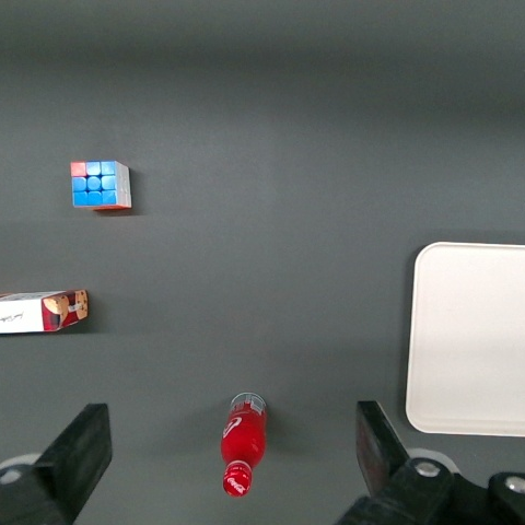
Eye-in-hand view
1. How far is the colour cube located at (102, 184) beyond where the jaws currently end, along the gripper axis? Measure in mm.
About 383 mm.
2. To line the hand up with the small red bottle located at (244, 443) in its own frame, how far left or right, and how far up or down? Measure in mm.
It's 4 mm left and 180 mm down.
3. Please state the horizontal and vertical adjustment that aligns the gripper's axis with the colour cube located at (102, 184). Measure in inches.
Move 7.2 in left and 3.7 in up.
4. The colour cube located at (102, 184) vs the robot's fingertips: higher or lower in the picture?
In the picture, the colour cube located at (102, 184) appears higher than the robot's fingertips.
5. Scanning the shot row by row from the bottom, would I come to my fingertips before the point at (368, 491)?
No.
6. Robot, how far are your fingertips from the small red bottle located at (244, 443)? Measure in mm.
That's about 316 mm.
